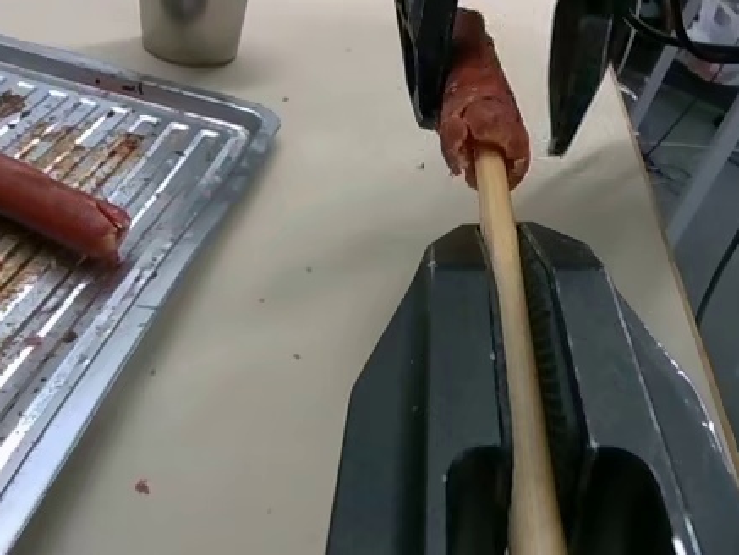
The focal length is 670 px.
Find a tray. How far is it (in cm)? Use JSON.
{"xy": [43, 325], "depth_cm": 18.1}
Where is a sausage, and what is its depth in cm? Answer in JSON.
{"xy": [479, 114], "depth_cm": 13.3}
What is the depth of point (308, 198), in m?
0.262
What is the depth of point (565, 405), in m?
0.066
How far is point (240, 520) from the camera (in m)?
0.152
